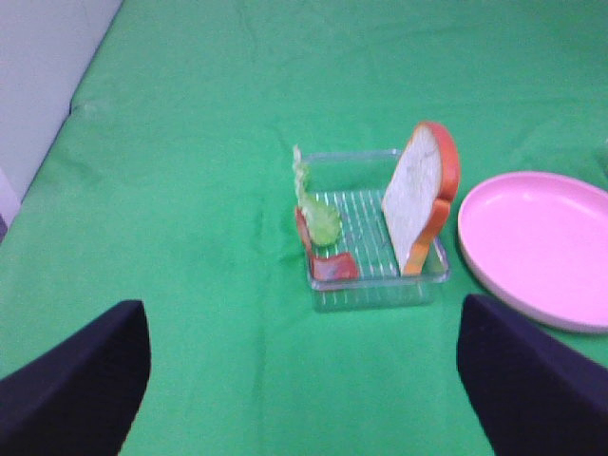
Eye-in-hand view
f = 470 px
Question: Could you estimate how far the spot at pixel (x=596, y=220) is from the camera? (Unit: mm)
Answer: The depth is 543 mm.

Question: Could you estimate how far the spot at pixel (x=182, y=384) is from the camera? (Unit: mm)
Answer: The depth is 404 mm.

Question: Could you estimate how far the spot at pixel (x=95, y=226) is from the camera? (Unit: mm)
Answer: The depth is 537 mm.

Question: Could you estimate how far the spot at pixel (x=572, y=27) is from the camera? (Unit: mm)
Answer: The depth is 969 mm.

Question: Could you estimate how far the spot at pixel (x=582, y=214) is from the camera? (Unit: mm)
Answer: The depth is 550 mm.

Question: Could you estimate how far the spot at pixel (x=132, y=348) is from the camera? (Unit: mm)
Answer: The depth is 108 mm.

